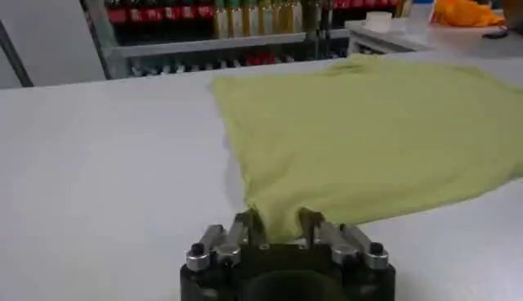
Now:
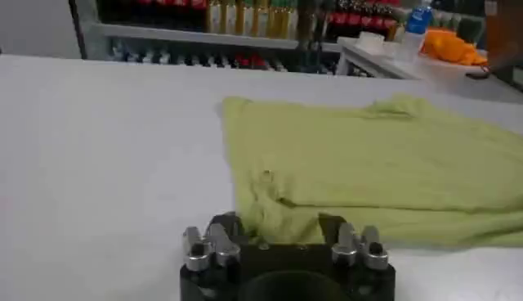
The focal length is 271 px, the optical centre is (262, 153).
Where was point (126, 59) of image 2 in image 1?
[145, 76]
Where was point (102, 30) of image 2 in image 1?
[121, 52]
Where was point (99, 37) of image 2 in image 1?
[119, 59]
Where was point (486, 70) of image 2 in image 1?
[504, 28]
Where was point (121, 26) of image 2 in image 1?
[138, 46]
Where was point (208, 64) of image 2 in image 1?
[220, 68]
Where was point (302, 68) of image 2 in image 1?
[312, 58]
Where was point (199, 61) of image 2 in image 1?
[212, 67]
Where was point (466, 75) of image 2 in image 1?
[483, 37]
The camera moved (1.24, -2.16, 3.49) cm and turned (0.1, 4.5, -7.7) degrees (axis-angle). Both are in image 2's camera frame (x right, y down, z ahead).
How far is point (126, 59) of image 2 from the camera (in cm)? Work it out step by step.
Match in image 1: (145, 76)
Lens distortion: small
Without the rotation = (145, 76) rotated by (-0.1, -4.5, 7.7) degrees = (131, 57)
Disparity in x = 131 − 126 = 5 px, too small to triangulate
Estimated depth ≈ 125.3 cm
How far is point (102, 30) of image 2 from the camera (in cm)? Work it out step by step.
Match in image 1: (121, 52)
Lens distortion: small
Without the rotation = (121, 52) rotated by (-0.1, -4.5, 7.7) degrees = (109, 28)
Disparity in x = 109 − 102 = 7 px, too small to triangulate
Estimated depth ≈ 109.4 cm
